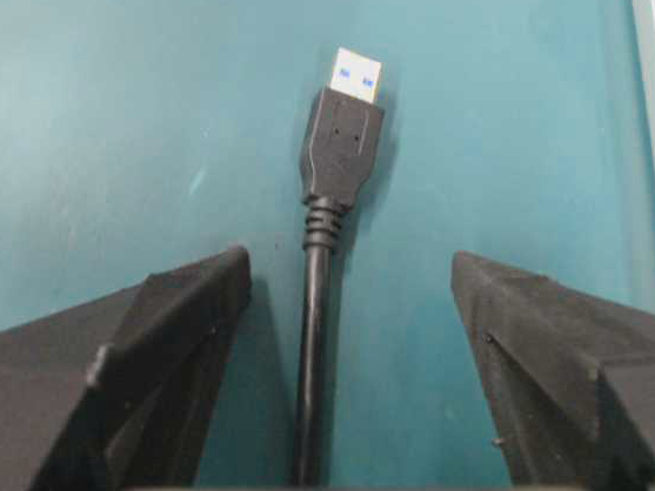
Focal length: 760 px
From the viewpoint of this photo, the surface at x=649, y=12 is 19.9 cm away.
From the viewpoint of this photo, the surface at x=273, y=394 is 15.2 cm away.
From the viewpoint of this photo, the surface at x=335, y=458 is 14.8 cm away.
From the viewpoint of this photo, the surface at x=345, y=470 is 14.8 cm away.
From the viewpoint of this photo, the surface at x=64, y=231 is 15.9 cm away.
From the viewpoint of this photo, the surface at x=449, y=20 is 19.7 cm away.
